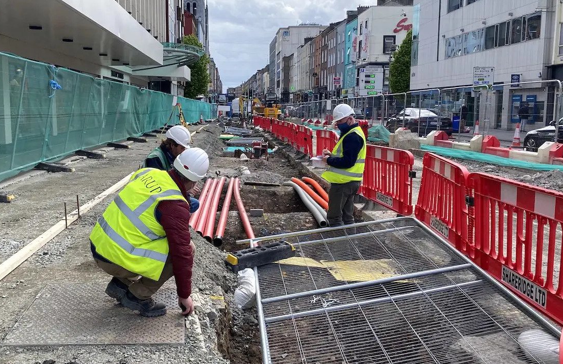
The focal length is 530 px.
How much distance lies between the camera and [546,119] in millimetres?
15396

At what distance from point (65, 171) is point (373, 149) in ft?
19.7

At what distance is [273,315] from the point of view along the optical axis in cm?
496

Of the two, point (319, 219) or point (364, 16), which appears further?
point (364, 16)

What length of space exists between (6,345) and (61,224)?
291cm

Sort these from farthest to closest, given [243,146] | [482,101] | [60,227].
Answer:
[243,146] → [482,101] → [60,227]

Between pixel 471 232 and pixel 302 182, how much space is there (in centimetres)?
699

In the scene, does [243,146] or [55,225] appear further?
[243,146]

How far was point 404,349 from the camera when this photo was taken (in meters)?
4.26

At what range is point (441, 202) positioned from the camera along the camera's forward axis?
6456 millimetres

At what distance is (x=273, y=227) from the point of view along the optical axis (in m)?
9.19

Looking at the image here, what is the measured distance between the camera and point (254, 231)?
29.2 feet

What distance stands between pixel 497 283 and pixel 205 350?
259 centimetres

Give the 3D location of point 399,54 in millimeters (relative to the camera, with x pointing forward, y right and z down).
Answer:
(57899, 12690, -13778)

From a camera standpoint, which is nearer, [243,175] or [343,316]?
[343,316]

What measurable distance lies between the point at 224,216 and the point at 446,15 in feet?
124

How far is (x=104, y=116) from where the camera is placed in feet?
49.9

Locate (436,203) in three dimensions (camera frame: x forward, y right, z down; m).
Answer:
(6.74, 1.96, 0.27)

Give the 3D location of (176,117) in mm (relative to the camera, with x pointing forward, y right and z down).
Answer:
(30260, -6014, -3666)

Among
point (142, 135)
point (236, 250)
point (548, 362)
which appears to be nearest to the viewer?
point (548, 362)

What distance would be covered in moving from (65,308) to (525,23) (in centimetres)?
3388

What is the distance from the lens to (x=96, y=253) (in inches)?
142

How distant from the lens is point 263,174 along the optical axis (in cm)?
1447
